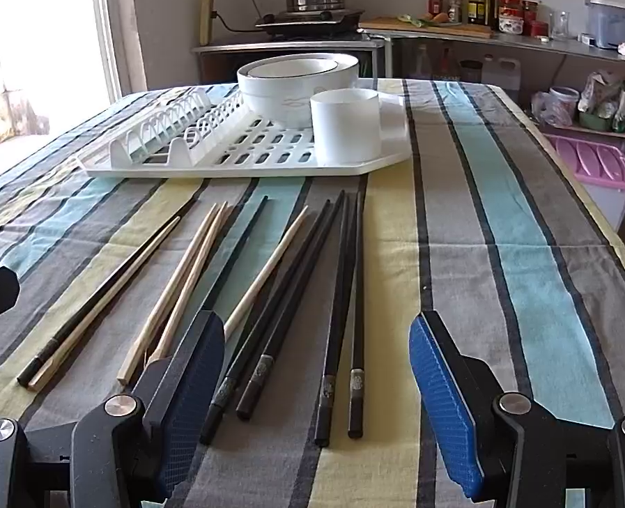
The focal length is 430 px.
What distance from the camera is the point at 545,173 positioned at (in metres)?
0.389

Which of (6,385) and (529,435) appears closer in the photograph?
(529,435)

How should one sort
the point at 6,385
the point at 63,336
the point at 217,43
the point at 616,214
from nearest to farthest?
the point at 6,385 → the point at 63,336 → the point at 616,214 → the point at 217,43

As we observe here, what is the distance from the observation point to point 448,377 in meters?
0.089

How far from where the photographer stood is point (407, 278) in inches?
10.95

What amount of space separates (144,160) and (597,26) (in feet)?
5.127

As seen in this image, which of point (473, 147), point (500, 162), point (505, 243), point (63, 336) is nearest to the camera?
point (63, 336)

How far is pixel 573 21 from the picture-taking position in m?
1.286

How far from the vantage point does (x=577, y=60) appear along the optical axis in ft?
4.516

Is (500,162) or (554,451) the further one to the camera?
(500,162)

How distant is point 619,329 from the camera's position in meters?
0.215

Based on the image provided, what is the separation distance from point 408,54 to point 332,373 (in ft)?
5.135

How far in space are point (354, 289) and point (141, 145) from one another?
0.335 meters

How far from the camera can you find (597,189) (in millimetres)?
1183

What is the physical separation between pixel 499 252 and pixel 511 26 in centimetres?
144.2

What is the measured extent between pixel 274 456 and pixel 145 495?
0.409ft

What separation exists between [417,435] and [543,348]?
9.3 centimetres

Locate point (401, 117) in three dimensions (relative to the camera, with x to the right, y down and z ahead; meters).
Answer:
(0.111, -0.168, 0.506)

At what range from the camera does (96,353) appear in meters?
0.232

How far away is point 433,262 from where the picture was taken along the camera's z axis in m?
0.290

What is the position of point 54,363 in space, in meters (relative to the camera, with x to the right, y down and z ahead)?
(-0.154, 0.069, 0.219)

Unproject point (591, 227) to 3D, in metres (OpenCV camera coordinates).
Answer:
(0.234, -0.017, 0.306)
